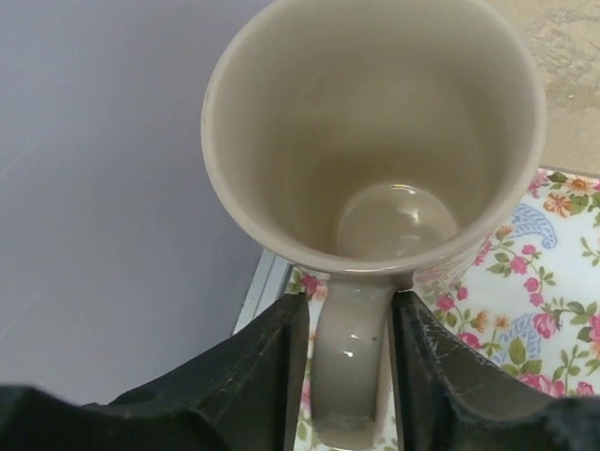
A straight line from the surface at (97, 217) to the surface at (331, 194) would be 86 mm long.
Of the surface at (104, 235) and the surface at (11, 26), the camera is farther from the surface at (104, 235).
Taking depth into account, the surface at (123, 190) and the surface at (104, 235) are 18 mm apart.
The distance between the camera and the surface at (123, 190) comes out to 194 mm.
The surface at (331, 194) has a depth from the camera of 192 mm.
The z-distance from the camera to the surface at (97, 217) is 186 mm.
